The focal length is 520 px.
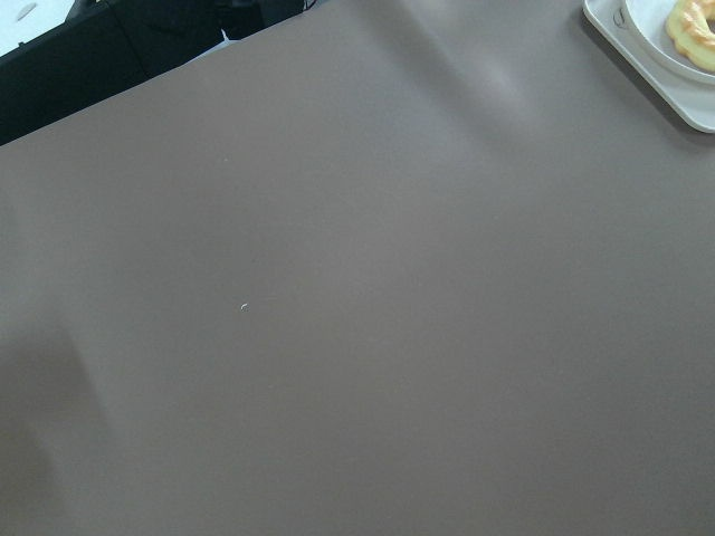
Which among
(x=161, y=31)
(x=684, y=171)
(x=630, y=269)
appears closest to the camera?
(x=630, y=269)

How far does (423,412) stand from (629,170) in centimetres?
32.0

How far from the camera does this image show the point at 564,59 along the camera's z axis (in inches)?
22.24

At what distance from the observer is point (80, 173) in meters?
0.508

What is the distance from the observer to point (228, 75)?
548mm

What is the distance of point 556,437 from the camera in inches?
17.20

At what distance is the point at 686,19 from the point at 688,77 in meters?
0.062

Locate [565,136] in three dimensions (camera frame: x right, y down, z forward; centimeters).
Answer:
(21.3, -13.8, 53.3)

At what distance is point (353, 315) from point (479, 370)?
0.395 ft

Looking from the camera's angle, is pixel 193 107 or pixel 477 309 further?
pixel 193 107

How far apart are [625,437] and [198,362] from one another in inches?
14.53

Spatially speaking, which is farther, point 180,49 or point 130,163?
point 180,49

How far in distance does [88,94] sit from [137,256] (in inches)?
8.90

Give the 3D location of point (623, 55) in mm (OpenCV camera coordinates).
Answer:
(289, -234, 562)

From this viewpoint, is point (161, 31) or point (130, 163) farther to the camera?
point (161, 31)

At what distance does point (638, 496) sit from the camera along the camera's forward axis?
1.387 ft

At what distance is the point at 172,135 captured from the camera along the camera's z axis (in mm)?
523

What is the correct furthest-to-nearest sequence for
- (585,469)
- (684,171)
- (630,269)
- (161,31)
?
(161,31) > (684,171) > (630,269) > (585,469)

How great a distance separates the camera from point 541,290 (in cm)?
47.8

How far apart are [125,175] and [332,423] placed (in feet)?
1.018

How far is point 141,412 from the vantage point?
43.6cm

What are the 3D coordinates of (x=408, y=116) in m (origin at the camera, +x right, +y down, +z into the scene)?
(0.052, -0.160, 0.537)

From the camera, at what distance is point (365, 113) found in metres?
0.537
